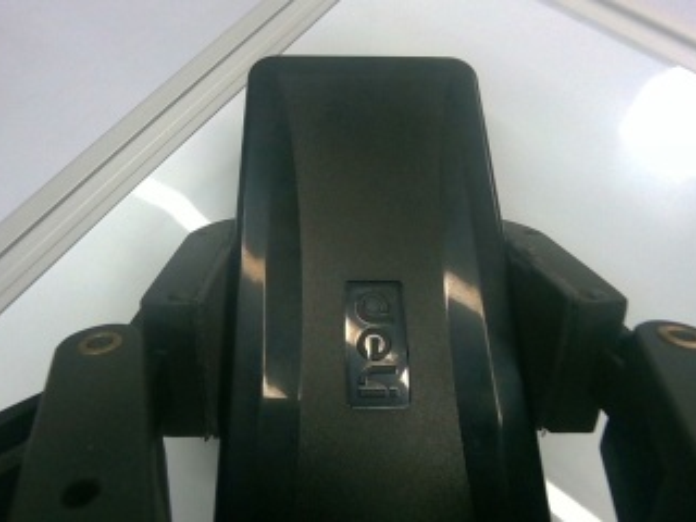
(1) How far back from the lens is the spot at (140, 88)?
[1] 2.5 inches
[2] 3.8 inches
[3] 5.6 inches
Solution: 3
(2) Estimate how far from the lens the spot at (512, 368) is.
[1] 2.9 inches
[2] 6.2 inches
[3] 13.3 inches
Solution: 1
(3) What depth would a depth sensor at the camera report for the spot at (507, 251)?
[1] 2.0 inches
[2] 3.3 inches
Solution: 2
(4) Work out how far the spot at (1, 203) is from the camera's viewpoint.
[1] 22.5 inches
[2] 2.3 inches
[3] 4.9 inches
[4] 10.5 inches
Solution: 3
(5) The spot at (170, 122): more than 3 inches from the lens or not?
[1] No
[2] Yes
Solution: 2
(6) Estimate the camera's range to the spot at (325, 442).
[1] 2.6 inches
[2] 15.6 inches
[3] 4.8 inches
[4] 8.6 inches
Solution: 1
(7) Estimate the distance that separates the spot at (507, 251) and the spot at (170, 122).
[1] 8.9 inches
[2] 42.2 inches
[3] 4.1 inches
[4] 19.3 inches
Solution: 3
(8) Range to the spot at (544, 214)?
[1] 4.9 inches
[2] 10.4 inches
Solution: 1
